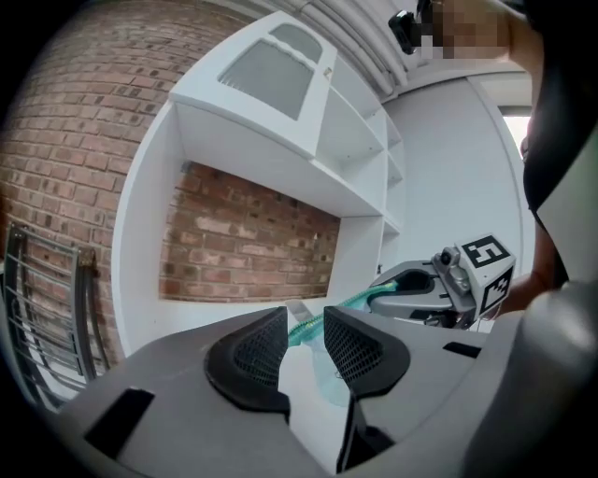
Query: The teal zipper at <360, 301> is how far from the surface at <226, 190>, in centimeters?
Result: about 52.4 cm
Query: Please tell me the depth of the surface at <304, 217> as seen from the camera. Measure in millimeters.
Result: about 685 mm
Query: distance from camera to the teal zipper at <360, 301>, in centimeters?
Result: about 16.3 cm
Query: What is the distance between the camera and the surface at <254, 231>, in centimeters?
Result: about 54.0 cm
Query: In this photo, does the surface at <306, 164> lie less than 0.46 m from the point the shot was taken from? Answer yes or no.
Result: yes
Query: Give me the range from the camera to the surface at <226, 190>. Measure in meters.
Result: about 0.461 m
